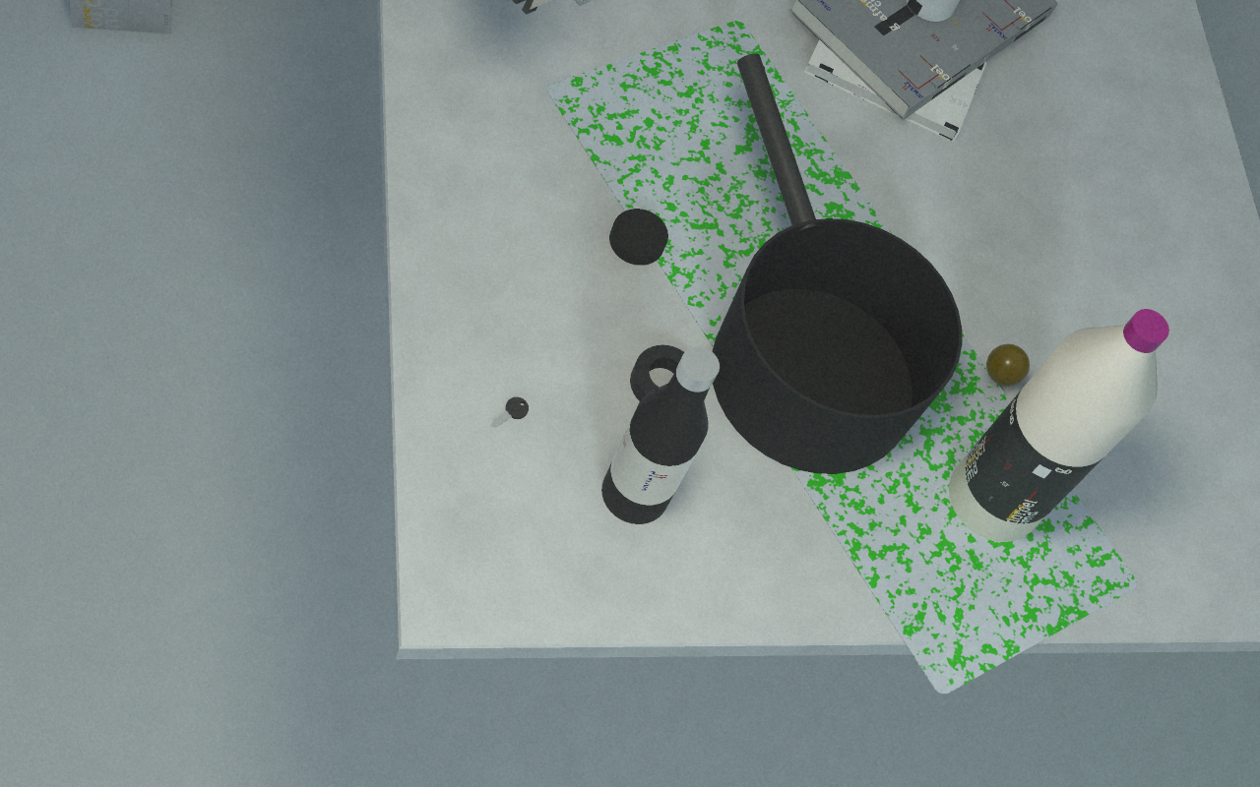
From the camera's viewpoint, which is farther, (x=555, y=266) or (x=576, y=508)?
(x=555, y=266)

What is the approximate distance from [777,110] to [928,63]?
0.891 ft

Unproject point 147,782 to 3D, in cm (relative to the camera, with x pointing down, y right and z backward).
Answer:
(48.3, -59.9, -226.7)

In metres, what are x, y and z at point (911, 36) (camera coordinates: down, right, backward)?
(-0.362, 0.285, -1.855)

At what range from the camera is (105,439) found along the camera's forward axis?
2.47 metres

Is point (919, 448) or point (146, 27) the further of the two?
point (146, 27)

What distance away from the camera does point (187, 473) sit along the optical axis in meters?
2.47

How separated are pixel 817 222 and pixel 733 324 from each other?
125mm

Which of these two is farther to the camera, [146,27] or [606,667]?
[146,27]

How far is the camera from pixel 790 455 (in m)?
1.61

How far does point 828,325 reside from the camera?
1704 millimetres

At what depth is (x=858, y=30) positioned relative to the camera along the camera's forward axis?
72.60 inches

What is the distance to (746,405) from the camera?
62.82 inches

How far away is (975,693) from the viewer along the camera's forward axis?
2567 millimetres

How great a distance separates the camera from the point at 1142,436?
172.7 cm

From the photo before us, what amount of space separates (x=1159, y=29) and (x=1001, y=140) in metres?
0.27

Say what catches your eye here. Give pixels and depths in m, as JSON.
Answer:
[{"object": "cap", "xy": [638, 236], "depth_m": 1.691}, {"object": "bottle", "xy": [661, 442], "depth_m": 1.445}]

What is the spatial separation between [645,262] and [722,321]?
90mm
